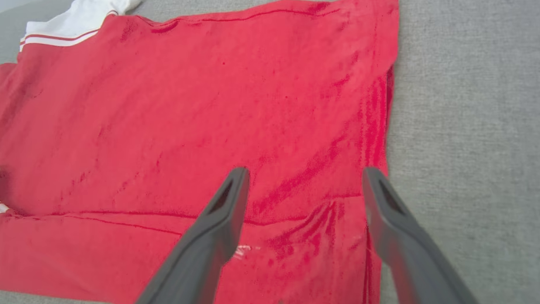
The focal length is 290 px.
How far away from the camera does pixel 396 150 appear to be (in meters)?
0.169

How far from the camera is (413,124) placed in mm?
172

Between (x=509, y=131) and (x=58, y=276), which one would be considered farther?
(x=58, y=276)

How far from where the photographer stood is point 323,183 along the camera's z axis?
0.568 ft

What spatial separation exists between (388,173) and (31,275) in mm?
266

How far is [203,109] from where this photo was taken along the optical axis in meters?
0.233

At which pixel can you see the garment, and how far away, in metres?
(193, 97), 0.243 metres

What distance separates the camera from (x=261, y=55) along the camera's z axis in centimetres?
23.7

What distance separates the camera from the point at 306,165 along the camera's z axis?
7.11 inches

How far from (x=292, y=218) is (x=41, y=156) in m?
0.248

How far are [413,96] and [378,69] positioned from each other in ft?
0.097

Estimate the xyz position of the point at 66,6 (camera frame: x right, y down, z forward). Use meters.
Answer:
(-0.279, -0.201, 0.421)

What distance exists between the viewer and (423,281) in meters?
0.061

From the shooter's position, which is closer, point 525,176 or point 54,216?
point 525,176

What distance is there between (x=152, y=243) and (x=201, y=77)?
0.135m

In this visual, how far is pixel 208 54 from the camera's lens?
259mm

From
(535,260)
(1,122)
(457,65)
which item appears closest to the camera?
(535,260)

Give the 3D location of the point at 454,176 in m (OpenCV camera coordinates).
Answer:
(0.105, 0.014, 0.152)
